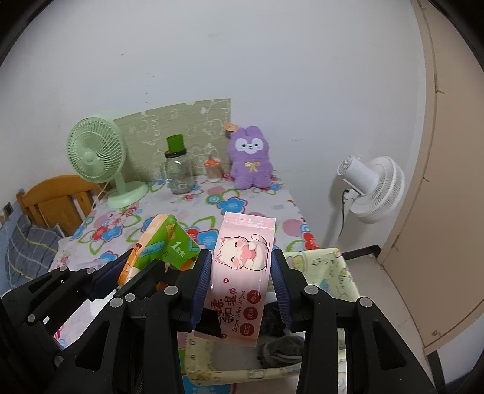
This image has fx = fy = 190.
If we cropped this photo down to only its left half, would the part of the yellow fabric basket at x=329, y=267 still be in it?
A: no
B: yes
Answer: A: no
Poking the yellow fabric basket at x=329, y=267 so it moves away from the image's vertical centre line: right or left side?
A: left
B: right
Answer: A: left
